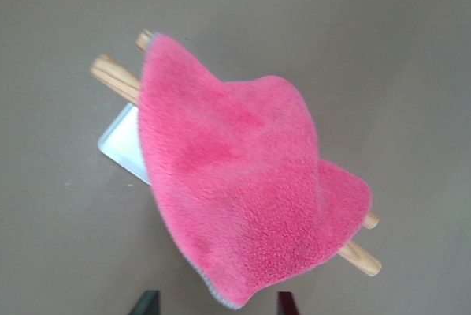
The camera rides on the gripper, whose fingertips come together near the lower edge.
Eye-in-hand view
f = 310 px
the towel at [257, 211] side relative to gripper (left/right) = right
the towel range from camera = 16.3 centimetres
